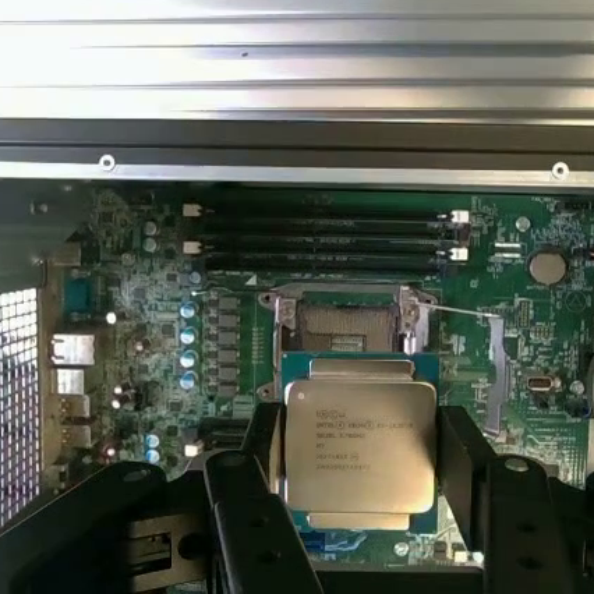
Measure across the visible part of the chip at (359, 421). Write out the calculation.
Physical size ≈ 4.2 cm
Edges: (359, 359), (359, 529)
Size in pixels = 529 − 359 = 170 px
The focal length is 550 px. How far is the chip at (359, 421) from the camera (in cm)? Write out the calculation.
Distance from the camera = focal length × physical size / size in pixels = 550 × 4.2 / 170 = 13.6 cm
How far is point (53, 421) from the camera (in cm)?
30.4
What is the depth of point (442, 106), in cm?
17.2
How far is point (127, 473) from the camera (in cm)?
9.8
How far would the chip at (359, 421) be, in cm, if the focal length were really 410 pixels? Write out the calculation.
Distance from the camera = focal length × physical size / size in pixels = 410 × 4.2 / 170 = 10.1 cm
